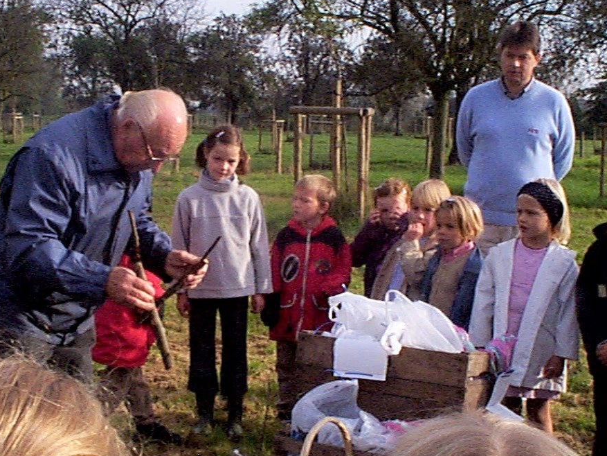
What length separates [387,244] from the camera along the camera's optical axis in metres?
5.07

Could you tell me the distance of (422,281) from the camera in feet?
14.8

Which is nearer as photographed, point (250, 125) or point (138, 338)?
point (138, 338)

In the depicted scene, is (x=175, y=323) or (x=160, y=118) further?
(x=175, y=323)

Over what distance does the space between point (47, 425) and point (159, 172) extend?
2182 centimetres

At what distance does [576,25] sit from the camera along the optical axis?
65.9 feet

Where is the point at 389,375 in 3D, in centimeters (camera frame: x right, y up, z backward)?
(35, -60, -346)

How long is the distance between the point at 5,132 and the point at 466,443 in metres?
44.4

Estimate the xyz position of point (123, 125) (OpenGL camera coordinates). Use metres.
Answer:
(-0.71, 0.40, -3.37)

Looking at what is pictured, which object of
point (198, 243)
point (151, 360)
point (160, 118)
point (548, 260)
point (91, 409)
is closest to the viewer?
point (91, 409)

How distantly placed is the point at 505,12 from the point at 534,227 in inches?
635

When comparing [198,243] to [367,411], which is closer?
[367,411]

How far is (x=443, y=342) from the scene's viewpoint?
3470 mm

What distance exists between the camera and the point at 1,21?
34938mm

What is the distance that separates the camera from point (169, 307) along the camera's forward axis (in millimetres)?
8061

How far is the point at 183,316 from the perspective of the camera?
16.4 ft

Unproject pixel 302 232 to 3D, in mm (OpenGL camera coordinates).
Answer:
(-4, -28, -5124)

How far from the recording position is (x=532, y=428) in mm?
1294

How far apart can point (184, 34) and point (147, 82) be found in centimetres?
288

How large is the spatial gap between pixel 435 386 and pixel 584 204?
516 inches

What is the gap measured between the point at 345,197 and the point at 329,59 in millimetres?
8830

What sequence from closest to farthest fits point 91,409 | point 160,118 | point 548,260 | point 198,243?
point 91,409 → point 160,118 → point 548,260 → point 198,243

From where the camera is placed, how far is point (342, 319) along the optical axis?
3.59m
